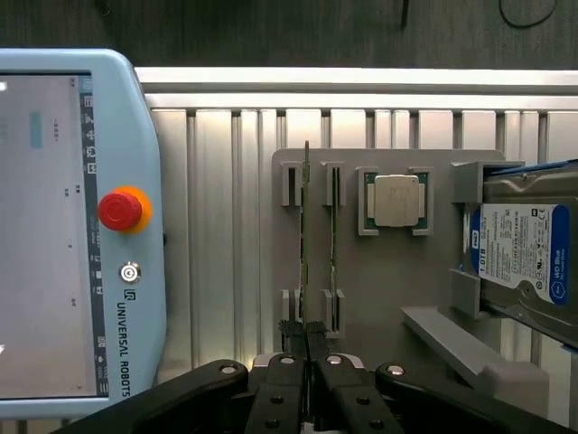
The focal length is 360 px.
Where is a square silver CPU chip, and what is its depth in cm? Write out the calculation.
Location: (396, 196)
Endpoints: (396, 174), (396, 226)
Apparent size = 226 - 174 = 52 px
True size: about 4.3 cm
Depth = focal length * true size / apparent size = 360 * 4.3 / 52 = 29.8 cm
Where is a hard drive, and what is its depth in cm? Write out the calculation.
Location: (520, 235)
Endpoints: (520, 167), (520, 321)
Apparent size = 321 - 167 = 154 px
True size: about 10.5 cm
Depth = focal length * true size / apparent size = 360 * 10.5 / 154 = 24.5 cm
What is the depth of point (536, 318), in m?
0.224
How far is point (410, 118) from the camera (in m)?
0.326
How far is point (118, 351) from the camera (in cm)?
28.6
